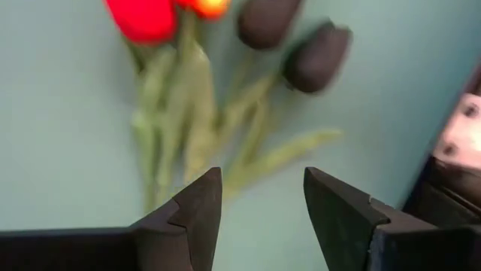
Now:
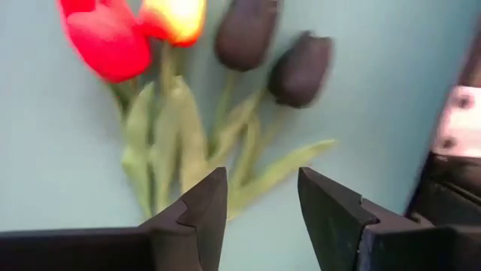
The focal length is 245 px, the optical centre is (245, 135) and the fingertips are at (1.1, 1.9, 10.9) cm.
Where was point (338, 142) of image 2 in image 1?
[341, 134]
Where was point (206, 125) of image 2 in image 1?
[218, 99]
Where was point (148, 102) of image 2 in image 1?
[165, 68]
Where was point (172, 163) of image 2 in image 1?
[180, 131]
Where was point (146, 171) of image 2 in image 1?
[154, 136]
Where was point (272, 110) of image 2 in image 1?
[283, 94]
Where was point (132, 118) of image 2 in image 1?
[148, 83]
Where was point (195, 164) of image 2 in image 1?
[202, 136]
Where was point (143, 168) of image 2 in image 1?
[150, 134]
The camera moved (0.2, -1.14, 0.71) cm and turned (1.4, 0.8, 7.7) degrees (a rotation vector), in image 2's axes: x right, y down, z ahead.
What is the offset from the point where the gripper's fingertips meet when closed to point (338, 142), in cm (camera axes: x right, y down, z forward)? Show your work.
Match in image 1: (341, 134)
Lens distortion: small
Without the rotation = (341, 134) rotated by (-1.4, -0.8, -7.7) degrees = (336, 127)
Parallax in y = 127 - 142 = -15 px
Pixels from centre = 127 - 135 = -8 px
Depth = (focal length × move down - pixels from centre × move ahead) / parallax = (245 × (-1.14) - (-8) × 0.71) / (-15) = (-279.3 - (-5.68)) / (-15) = -273.62 / (-15) = 18.2 cm
Right of the camera = (x - centre x) × depth / focal length = (338 - 245) × 18.2 / 245 = 6.9 cm
Down from the camera = (y - centre y) × depth / focal length = (142 - 135) × 18.2 / 245 = 0.5 cm
Offset = (right, down, depth) - fingertips = (6.9, 0.5, 18.2) - (1.1, 1.9, 10.9) = (5.8, -1.4, 7.3) cm
Would the fingertips close on that exact spot? no
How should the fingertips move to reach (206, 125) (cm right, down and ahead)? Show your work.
Match in image 1: (218, 99)
Lens distortion: small
Without the rotation = (218, 99) rotated by (-1.4, -0.8, -7.7) degrees = (210, 109)
Parallax in y = 109 - 125 = -16 px
Pixels from centre = 109 - 135 = -26 px
Depth = (focal length × move down - pixels from centre × move ahead) / parallax = (245 × (-1.14) - (-26) × 0.71) / (-16) = (-279.3 - (-18.46)) / (-16) = -260.84 / (-16) = 16.3 cm
Right of the camera = (x - centre x) × depth / focal length = (206 - 245) × 16.3 / 245 = -2.6 cm
Down from the camera = (y - centre y) × depth / focal length = (125 - 135) × 16.3 / 245 = -0.7 cm
Offset = (right, down, depth) - fingertips = (-2.6, -0.7, 16.3) - (1.1, 1.9, 10.9) = (-3.7, -2.6, 5.4) cm
Would the fingertips close on that exact spot? no
